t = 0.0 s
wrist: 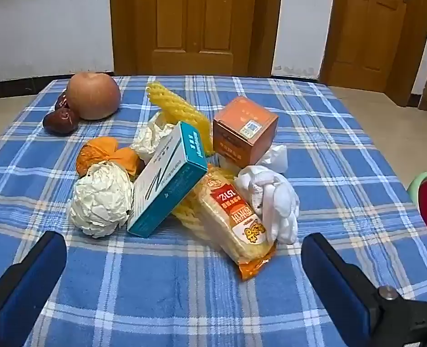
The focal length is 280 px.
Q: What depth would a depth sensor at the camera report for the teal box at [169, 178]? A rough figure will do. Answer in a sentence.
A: From the viewpoint of this photo, the teal box at [169, 178] is 0.19 m away.
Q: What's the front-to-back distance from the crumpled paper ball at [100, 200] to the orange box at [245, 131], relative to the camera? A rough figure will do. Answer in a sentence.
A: How much farther the orange box at [245, 131] is than the crumpled paper ball at [100, 200] from the camera: 0.04 m.
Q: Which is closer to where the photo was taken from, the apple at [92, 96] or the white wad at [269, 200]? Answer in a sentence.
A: Comparing the apple at [92, 96] and the white wad at [269, 200], the smaller distance from the camera belongs to the white wad.
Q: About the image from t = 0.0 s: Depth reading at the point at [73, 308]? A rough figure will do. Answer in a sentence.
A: From where the picture was taken, the point at [73, 308] is about 0.17 m away.
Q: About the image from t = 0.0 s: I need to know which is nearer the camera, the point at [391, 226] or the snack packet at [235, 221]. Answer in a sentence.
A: Checking the point at [391, 226] against the snack packet at [235, 221], the one with less depth is the snack packet at [235, 221].
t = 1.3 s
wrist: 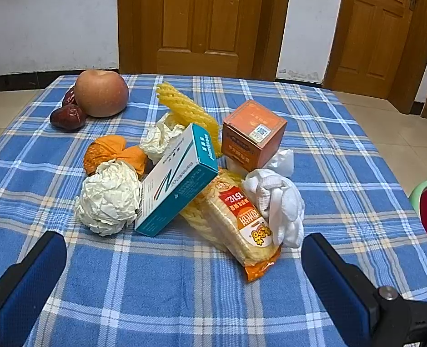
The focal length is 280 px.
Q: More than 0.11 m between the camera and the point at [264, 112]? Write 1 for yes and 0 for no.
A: 1
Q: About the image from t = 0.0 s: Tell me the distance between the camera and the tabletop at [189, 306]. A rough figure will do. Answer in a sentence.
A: As far as I can tell, the tabletop at [189, 306] is 0.18 m from the camera.
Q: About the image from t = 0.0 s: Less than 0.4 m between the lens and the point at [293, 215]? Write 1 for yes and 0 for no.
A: 1
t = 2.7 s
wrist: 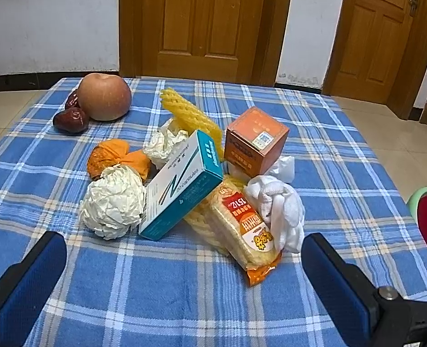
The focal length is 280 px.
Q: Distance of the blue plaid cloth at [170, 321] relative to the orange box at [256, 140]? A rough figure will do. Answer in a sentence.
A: Measured in 3D, the distance from the orange box at [256, 140] to the blue plaid cloth at [170, 321] is 0.16 m.
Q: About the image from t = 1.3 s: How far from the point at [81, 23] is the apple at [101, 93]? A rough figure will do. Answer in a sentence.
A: Measured point to point, the apple at [101, 93] and the point at [81, 23] are 1.38 m apart.
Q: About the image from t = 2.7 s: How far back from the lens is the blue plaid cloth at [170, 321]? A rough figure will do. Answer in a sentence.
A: As far as I can tell, the blue plaid cloth at [170, 321] is 0.18 m from the camera.
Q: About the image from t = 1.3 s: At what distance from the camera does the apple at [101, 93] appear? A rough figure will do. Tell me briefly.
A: The apple at [101, 93] sits 0.32 m from the camera.
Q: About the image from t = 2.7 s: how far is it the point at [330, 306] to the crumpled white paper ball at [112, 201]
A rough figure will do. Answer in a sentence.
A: The distance separating the point at [330, 306] and the crumpled white paper ball at [112, 201] is roughly 0.17 m.
